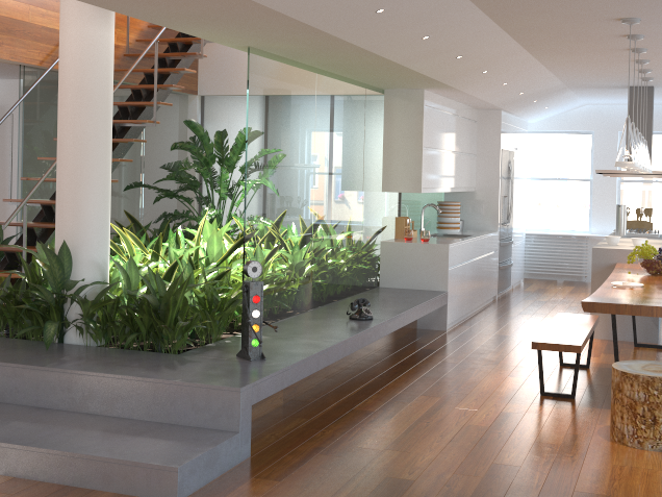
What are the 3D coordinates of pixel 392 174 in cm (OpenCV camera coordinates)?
(59, -71, 877)

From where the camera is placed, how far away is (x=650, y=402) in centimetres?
494

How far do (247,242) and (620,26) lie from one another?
3.00 metres

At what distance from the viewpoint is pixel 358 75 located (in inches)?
300

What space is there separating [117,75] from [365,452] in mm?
5143

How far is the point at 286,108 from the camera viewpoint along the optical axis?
6646mm

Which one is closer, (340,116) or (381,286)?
(340,116)

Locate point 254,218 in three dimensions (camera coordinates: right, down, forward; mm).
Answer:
(-514, -205, 6245)

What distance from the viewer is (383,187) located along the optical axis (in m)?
8.82

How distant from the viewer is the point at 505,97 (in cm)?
992

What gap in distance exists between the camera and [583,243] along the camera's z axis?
13.1 meters

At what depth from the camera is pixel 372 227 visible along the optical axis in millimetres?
8630

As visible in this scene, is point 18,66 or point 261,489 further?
point 18,66

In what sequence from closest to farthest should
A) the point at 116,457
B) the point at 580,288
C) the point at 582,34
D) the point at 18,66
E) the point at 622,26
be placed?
the point at 116,457 < the point at 622,26 < the point at 582,34 < the point at 18,66 < the point at 580,288

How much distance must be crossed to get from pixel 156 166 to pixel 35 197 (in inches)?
75.6

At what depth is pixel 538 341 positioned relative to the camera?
6.02 m

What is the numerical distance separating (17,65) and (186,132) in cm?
268

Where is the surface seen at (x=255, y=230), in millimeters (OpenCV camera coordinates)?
(-509, -122, 6271)

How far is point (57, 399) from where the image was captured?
5.01 metres

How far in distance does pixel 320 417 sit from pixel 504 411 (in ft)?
3.80

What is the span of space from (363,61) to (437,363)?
2376 millimetres

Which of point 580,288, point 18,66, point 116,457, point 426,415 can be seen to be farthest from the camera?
point 580,288

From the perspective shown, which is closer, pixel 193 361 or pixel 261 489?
pixel 261 489
